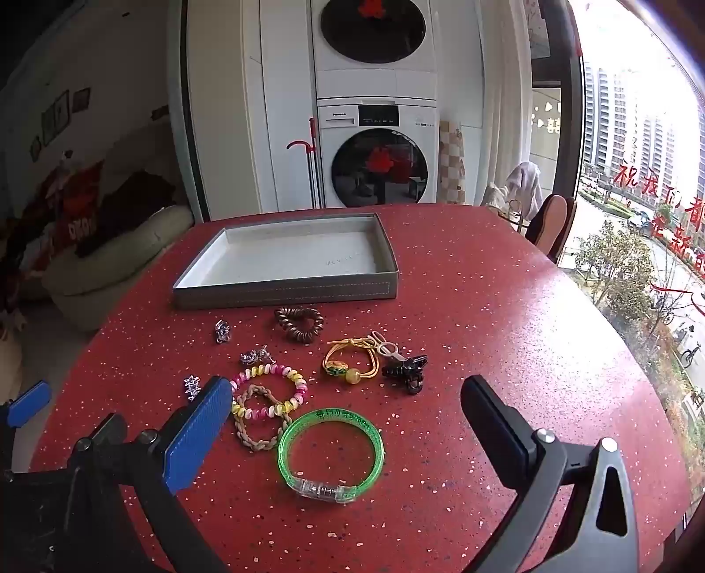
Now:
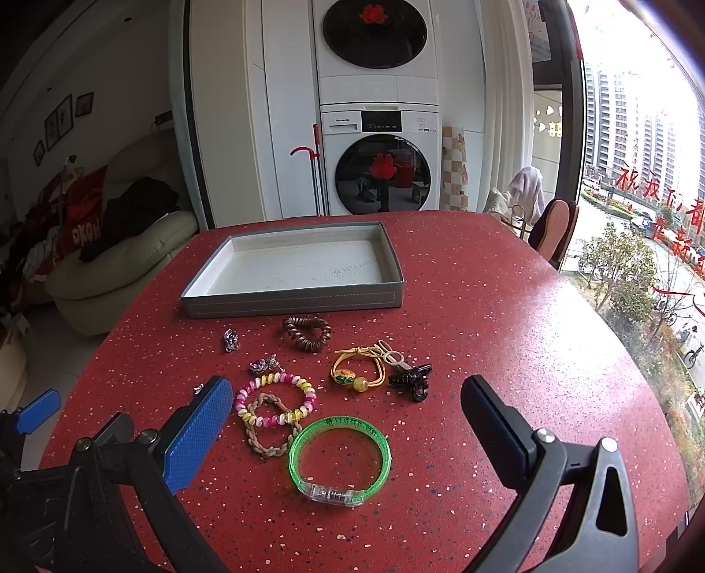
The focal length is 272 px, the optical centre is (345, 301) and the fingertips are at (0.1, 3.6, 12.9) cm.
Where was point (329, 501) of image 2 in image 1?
[320, 497]
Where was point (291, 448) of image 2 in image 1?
[281, 441]
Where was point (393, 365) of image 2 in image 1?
[387, 357]
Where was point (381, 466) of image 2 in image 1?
[374, 461]
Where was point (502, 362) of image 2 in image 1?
[500, 354]
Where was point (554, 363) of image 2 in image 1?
[552, 357]
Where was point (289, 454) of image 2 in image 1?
[278, 448]
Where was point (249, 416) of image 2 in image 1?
[238, 408]
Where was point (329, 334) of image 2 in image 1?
[322, 325]
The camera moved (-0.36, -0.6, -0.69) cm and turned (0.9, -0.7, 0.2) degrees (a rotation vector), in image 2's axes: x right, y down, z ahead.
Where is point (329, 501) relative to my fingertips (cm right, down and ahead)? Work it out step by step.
In image 1: (320, 497)
Lens distortion: too large to triangulate
Estimated depth ~ 14.6 cm
Right of the camera ~ -1.0 cm
Down from the camera ~ 13.5 cm
Offset = (right, down, depth) - fingertips = (-1.0, 13.5, 14.6) - (0.1, 3.6, 12.9) = (-1.1, 9.9, 1.7) cm
Would closing now pinch that exact spot? no
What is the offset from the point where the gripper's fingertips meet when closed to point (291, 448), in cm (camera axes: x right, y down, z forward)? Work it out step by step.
In image 1: (281, 441)
Lens distortion: too large to triangulate
Estimated depth ~ 17.7 cm
Right of the camera ~ -4.0 cm
Down from the camera ~ 10.9 cm
Offset = (right, down, depth) - fingertips = (-4.0, 10.9, 17.7) - (0.1, 3.6, 12.9) = (-4.1, 7.3, 4.8) cm
Would closing now pinch that exact spot? no
